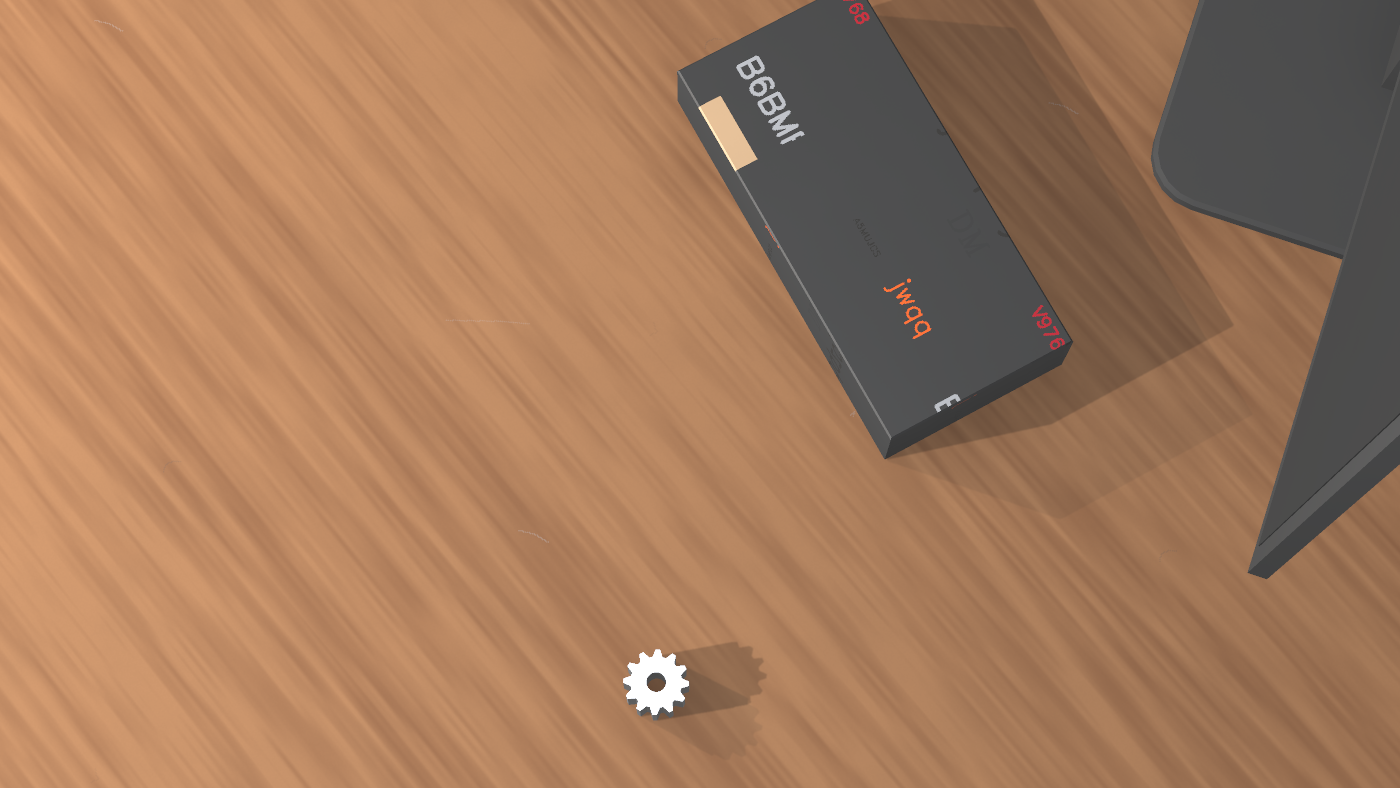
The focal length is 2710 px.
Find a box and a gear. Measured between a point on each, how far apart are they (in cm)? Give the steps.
Box: pixel (872, 220), depth ≈ 119.4 cm
Gear: pixel (650, 673), depth ≈ 116.6 cm
Offset across the image ≈ 22.0 cm
Depth offset = 119.4 − 116.6 = 2.8 cm
Distance = √(offset across the image² + depth offset²) = √(22.0² + 2.8²) = 22.2 cm
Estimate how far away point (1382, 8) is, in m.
1.251
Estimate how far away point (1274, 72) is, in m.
1.243
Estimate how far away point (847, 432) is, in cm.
121.2
